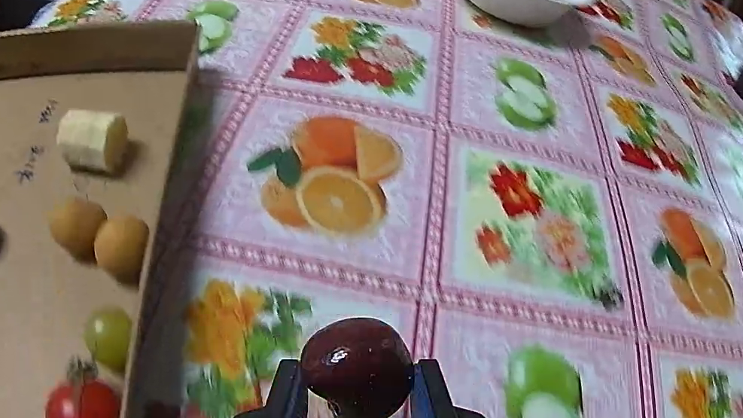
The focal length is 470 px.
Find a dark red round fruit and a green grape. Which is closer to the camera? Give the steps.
Dark red round fruit: at (356, 389), depth ≈ 11.2 cm
Green grape: at (110, 337), depth ≈ 16.0 cm
Comparison: 11.2 < 16.0
Closer: dark red round fruit
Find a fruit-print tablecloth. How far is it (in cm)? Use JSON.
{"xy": [531, 227], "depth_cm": 24.6}
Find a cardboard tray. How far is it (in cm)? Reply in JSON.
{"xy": [4, 62], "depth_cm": 24.2}
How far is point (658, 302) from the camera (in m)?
0.23
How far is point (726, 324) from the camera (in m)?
0.23
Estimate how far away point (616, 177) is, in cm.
28.2
